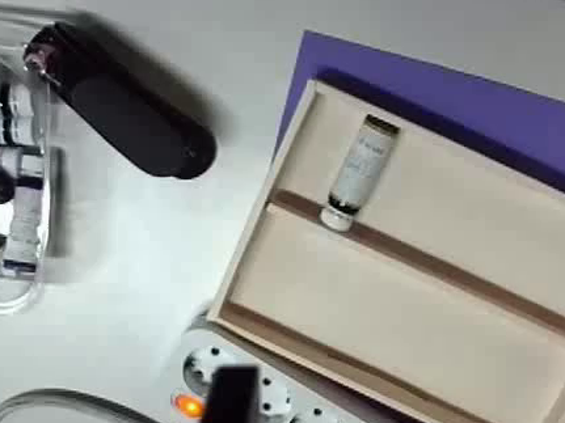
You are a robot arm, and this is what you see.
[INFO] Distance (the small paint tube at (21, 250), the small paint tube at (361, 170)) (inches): 9
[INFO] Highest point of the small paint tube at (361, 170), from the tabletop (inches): 1
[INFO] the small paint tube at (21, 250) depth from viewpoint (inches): 26
